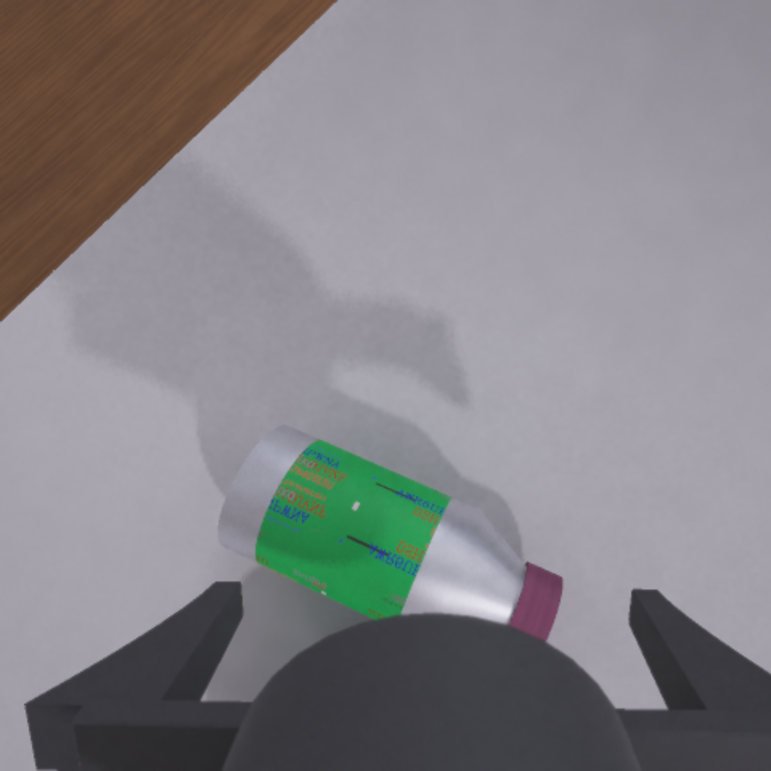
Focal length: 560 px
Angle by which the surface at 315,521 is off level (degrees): 3
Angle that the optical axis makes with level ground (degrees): 73
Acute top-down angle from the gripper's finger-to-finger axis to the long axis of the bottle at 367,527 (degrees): 22
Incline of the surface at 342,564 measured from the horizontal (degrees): 25
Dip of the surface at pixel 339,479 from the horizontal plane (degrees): 35
